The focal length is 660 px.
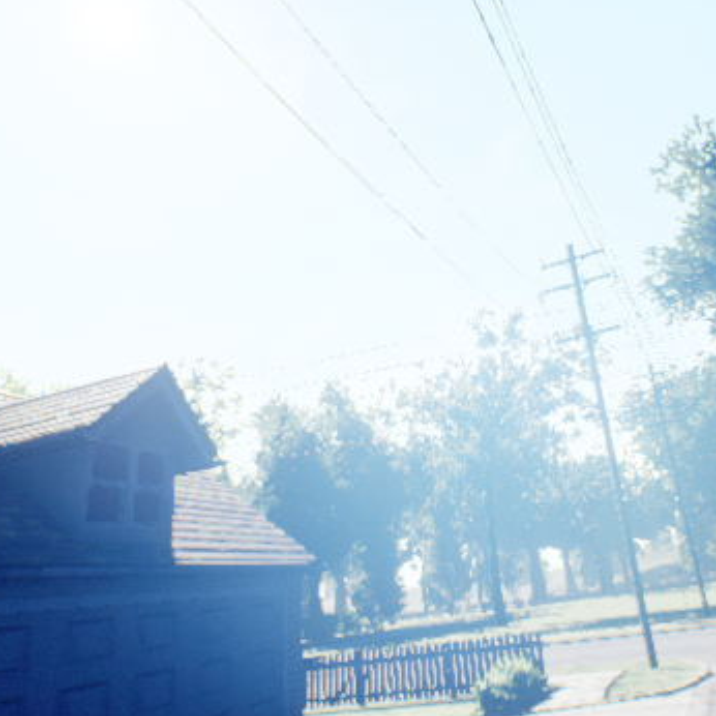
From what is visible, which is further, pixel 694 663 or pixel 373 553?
pixel 373 553

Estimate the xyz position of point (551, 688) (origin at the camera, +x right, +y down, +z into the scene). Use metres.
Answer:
(4.56, 7.56, 15.10)

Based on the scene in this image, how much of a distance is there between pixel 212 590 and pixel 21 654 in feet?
12.7

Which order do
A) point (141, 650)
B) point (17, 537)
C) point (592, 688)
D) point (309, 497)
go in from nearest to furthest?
1. point (17, 537)
2. point (141, 650)
3. point (592, 688)
4. point (309, 497)

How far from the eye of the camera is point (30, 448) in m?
11.9

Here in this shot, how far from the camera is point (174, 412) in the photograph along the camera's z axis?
13.5 meters

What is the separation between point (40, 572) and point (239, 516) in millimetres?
6867

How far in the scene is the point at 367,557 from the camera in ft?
246

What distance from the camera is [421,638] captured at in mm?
45099

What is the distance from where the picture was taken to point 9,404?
1503 centimetres

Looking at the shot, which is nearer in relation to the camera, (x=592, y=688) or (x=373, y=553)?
(x=592, y=688)

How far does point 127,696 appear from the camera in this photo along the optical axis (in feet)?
38.5

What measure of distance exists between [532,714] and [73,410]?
10.2 m

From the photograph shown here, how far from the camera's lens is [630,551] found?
656 inches

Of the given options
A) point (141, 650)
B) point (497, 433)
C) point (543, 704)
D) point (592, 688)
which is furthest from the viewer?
point (497, 433)

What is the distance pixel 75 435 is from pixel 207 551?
12.8 feet

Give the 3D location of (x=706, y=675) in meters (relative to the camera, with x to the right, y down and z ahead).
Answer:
(7.74, 6.99, 13.87)

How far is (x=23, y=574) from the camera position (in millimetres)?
10115

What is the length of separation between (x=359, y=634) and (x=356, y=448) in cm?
1817

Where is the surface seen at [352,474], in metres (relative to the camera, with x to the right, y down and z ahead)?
(0.17, 11.59, 68.59)

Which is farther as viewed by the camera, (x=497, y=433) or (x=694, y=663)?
(x=497, y=433)

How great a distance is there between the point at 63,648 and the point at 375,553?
67365mm

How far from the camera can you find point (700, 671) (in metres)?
14.1
